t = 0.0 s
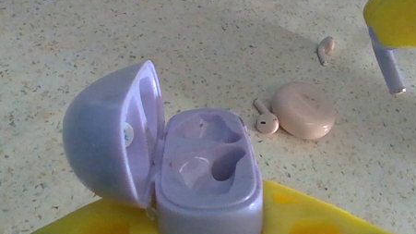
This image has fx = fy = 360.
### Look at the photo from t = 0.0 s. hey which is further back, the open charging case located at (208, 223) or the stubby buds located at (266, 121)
the stubby buds

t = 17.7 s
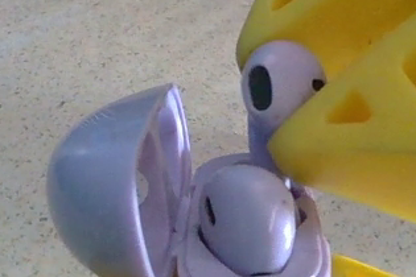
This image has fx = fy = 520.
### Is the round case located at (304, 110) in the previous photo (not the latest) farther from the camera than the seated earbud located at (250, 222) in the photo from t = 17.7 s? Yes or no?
yes

